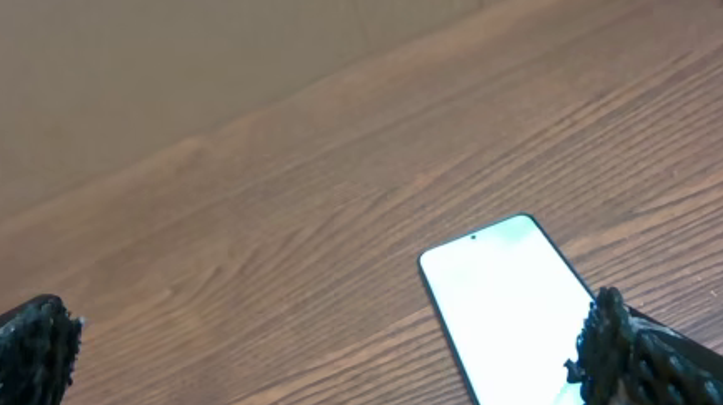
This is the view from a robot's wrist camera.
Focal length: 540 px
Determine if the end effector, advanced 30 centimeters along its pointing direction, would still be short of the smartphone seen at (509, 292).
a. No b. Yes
a

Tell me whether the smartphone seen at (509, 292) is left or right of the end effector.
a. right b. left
a

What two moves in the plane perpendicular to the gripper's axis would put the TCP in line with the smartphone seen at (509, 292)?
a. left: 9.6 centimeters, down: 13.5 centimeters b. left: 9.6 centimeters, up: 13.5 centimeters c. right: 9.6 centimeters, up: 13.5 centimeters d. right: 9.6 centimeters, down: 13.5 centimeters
d

